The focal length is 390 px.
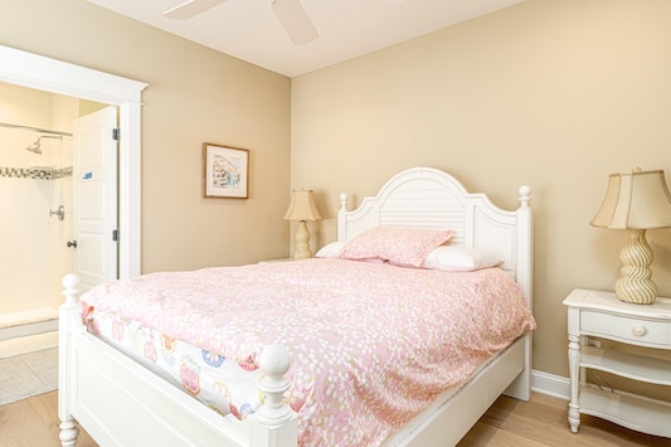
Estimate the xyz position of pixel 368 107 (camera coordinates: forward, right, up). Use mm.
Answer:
(3554, 297, 1051)

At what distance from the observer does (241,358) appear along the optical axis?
3.56 ft

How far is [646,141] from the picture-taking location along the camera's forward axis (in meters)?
2.27

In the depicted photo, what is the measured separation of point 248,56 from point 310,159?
112 centimetres

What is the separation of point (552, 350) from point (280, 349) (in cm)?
242

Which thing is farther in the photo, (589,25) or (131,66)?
(131,66)

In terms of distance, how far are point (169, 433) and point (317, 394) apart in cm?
55

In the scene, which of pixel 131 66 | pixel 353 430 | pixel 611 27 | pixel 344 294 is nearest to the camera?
pixel 353 430

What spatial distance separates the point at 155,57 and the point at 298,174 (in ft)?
5.51

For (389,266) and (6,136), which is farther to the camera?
(6,136)

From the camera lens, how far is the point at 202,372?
124 cm

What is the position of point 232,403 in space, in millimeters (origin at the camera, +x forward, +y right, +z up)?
(1112, -291, -507)

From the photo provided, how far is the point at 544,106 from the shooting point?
261 cm

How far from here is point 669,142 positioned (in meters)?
2.20

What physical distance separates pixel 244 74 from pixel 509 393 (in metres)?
3.41

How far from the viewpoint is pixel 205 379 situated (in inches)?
47.9

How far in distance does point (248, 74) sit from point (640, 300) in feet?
11.3

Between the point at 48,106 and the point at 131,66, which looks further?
the point at 48,106

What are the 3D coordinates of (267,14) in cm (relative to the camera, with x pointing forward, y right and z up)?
(286, -50, 153)

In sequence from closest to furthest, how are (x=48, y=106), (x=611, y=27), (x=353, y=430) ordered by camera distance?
(x=353, y=430) < (x=611, y=27) < (x=48, y=106)

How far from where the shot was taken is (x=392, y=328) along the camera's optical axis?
4.42 ft

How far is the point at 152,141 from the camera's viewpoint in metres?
3.08

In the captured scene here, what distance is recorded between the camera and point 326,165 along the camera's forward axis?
3.90m
